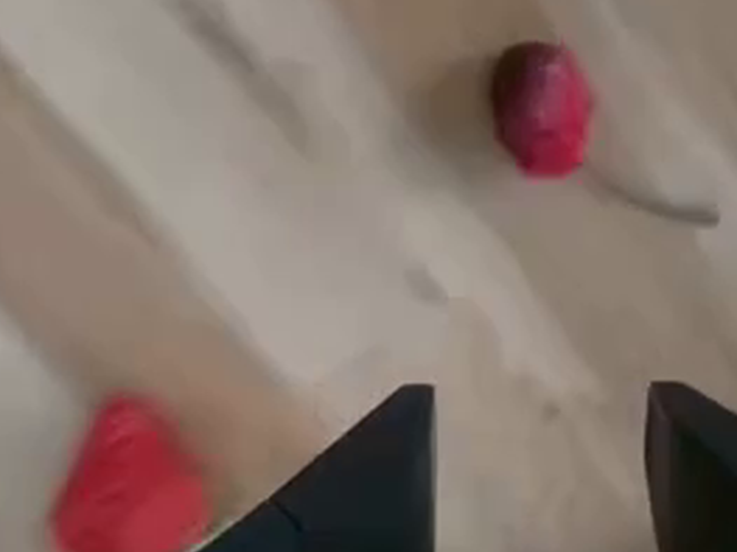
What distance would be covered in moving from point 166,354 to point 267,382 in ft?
0.07

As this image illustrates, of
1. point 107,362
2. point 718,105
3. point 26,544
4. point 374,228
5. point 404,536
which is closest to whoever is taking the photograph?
point 404,536

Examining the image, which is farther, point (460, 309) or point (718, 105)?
point (460, 309)

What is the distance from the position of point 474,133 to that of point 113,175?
7.2cm

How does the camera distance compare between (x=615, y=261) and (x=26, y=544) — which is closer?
(x=615, y=261)

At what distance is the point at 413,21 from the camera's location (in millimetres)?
163

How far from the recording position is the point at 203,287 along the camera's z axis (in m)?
0.19

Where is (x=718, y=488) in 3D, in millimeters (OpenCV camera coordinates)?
(32, 19, 80)

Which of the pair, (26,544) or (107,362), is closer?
(107,362)

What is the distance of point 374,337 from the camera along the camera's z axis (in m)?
0.19

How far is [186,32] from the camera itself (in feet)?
0.56

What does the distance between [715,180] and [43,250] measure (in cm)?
13.6

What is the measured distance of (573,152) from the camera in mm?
166

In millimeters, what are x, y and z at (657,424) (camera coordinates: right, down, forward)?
(32, 16, 98)

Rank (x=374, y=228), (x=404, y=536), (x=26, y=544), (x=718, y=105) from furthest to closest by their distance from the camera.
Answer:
(x=26, y=544) → (x=374, y=228) → (x=718, y=105) → (x=404, y=536)

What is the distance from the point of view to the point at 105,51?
17.4 cm

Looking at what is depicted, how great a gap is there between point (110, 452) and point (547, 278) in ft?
0.34

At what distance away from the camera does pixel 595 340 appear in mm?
183

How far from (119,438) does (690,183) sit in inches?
5.23

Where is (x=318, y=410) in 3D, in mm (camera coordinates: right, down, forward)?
(-10, 29, 201)

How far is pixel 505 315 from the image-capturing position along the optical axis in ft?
0.60

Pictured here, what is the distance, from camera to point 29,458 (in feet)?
0.71
